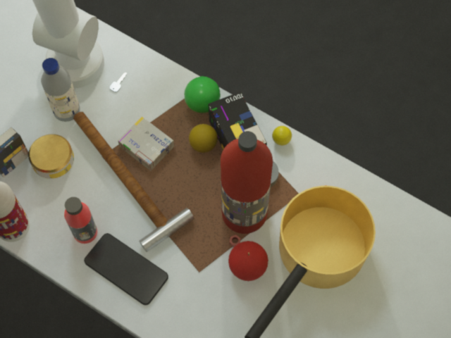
Does the camera see the can at pixel (51, 155) at a greater distance than the bottle at pixel (245, 183)? Answer yes or no. Answer: yes
does pixel (56, 272) sit further than 2.4 m away from the lens
Answer yes or no. Answer: no
How far away from the viewer does the ball at pixel (201, 94) sit? (in metres) Answer: 1.64 m
Quick sanity check: pixel (156, 244) more than 3 m out from the camera? Answer yes or no. Answer: no
